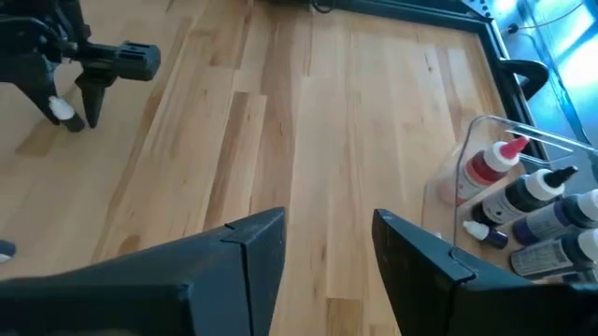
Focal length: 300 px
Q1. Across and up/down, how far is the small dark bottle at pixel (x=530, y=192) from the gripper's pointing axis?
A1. You'd move 20.4 centimeters right and 6.6 centimeters down.

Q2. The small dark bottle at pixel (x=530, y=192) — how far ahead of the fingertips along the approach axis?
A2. 16.4 centimeters along the approach axis.

